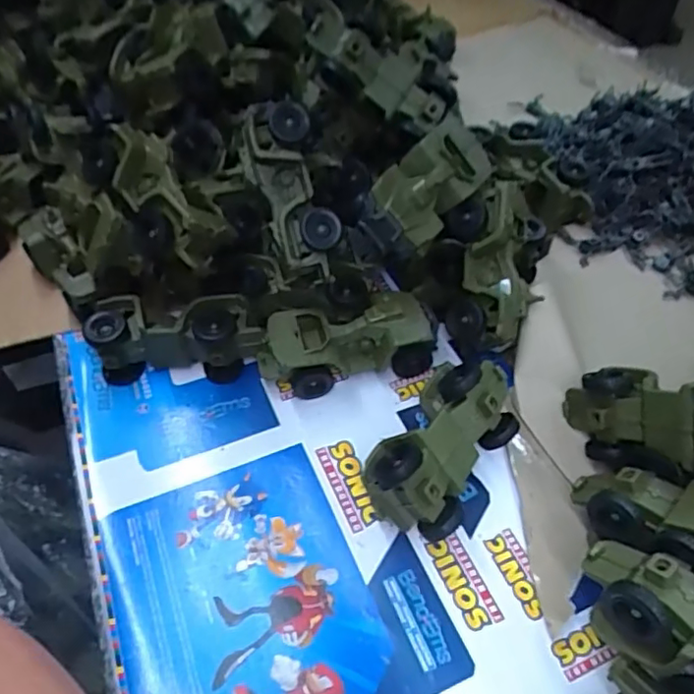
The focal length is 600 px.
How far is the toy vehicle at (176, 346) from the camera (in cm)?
66.8
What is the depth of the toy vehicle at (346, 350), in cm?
66.0
